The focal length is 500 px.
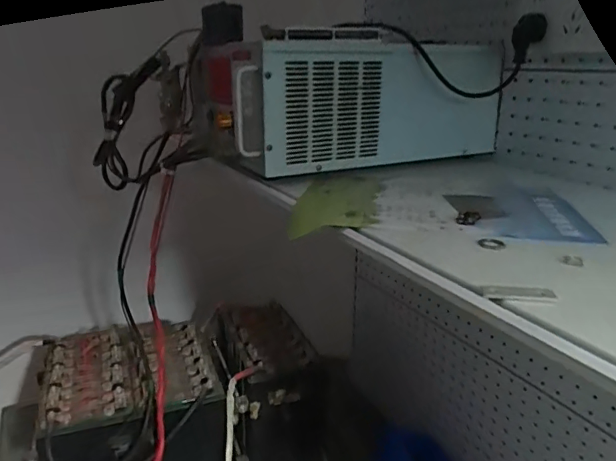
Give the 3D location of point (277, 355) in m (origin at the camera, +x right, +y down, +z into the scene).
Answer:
(-0.054, 0.224, 0.904)

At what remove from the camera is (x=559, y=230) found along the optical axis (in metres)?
0.448

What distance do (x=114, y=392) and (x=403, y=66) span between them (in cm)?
63.7

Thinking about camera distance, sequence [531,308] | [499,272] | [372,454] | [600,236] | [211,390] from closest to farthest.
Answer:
1. [531,308]
2. [499,272]
3. [600,236]
4. [211,390]
5. [372,454]

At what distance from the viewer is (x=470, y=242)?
423mm

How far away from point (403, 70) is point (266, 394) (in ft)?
1.842

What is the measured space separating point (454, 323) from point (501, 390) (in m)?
0.133

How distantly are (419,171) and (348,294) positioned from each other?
737 mm

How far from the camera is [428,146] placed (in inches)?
28.80

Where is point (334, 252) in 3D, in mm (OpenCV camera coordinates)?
(64, 55, 1230)

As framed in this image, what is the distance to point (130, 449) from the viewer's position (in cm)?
75.1

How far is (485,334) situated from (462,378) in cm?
10.9

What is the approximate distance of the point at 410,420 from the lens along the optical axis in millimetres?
962

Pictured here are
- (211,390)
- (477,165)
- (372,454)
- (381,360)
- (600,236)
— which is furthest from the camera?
(381,360)

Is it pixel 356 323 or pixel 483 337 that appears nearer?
pixel 483 337

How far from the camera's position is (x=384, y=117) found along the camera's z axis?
0.666 meters

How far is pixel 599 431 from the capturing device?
2.214ft

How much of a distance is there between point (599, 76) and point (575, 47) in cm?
5.2

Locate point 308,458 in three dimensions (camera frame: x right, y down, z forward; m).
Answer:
(0.002, 0.418, 0.922)

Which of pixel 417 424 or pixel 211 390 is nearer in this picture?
pixel 211 390

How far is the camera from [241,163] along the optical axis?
0.612 m

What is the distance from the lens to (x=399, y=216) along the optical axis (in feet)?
1.582
